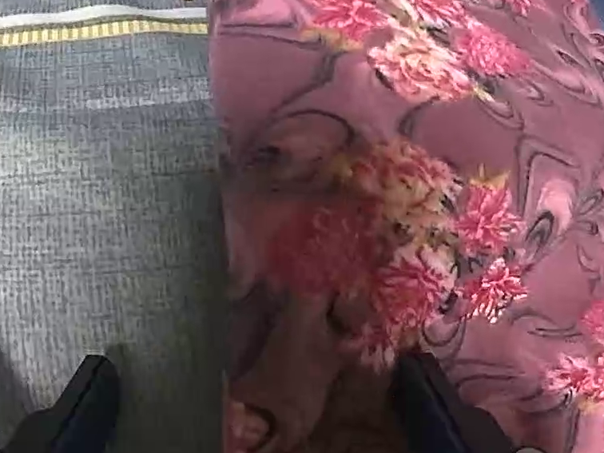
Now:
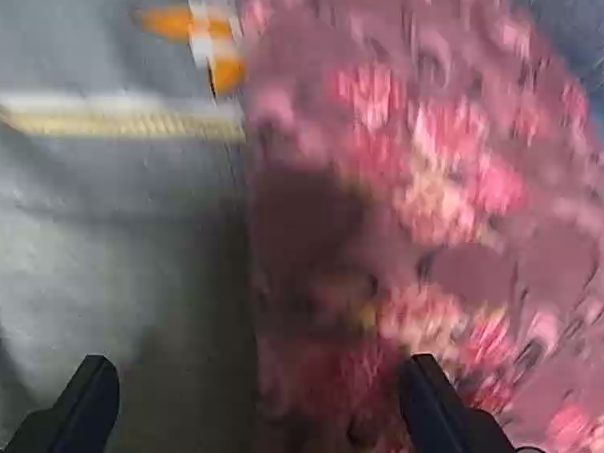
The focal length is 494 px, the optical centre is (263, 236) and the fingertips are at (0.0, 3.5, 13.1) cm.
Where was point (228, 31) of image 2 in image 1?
out of view
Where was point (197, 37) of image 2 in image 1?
out of view
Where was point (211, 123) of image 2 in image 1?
[179, 20]
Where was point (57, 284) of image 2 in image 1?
[15, 189]
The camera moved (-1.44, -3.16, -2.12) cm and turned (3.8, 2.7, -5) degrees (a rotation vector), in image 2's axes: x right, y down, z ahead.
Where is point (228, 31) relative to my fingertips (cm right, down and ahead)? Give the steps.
Same point in image 1: out of view, so can't triangulate
Depth ≈ 24.0 cm
Right of the camera ≈ -1.8 cm
Down from the camera ≈ -10.6 cm
Offset = (right, down, depth) - fingertips = (-1.8, -10.6, 24.0) - (0.0, 3.5, 13.1) = (-1.8, -14.1, 10.9) cm
Between the fingers? no
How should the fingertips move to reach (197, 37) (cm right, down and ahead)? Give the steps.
Same point in image 1: out of view, so can't triangulate
Depth ≈ 23.2 cm
Right of the camera ≈ -3.3 cm
Down from the camera ≈ -10.0 cm
Offset = (right, down, depth) - fingertips = (-3.3, -10.0, 23.2) - (0.0, 3.5, 13.1) = (-3.3, -13.5, 10.1) cm
Between the fingers? no
